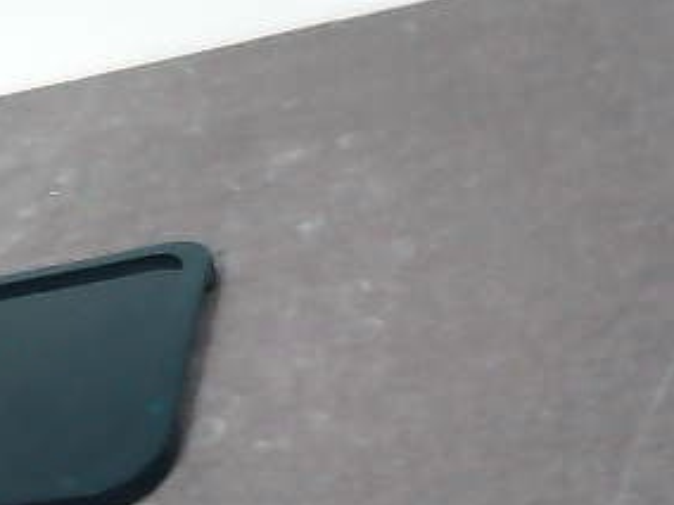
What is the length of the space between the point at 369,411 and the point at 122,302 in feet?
0.444

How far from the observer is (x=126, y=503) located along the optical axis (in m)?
0.323

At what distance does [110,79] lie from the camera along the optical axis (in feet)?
2.302

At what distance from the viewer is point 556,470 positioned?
298 mm

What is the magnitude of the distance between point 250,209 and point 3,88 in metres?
0.310

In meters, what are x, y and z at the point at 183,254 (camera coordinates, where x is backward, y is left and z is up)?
(-0.447, 0.064, -0.001)

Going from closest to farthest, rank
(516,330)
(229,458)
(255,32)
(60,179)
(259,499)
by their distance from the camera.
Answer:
(259,499)
(229,458)
(516,330)
(60,179)
(255,32)

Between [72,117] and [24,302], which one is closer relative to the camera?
[24,302]

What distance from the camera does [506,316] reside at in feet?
1.217

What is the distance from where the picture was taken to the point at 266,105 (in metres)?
0.600

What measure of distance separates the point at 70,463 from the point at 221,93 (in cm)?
33.4

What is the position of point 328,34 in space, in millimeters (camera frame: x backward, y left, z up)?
(-679, 6, 133)

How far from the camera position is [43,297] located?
17.69 inches

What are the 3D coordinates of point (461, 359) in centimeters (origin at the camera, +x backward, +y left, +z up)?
(-35.5, -4.1, -3.5)

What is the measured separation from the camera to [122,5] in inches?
27.50

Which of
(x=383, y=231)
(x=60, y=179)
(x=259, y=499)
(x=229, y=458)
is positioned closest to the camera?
(x=259, y=499)

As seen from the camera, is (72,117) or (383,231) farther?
(72,117)

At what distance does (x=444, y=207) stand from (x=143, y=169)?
0.594ft

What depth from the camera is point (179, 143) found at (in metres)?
0.579

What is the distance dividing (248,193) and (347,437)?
20.0 centimetres

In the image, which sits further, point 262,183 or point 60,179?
point 60,179

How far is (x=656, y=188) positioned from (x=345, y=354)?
0.473 feet

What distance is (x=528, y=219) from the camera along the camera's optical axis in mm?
426
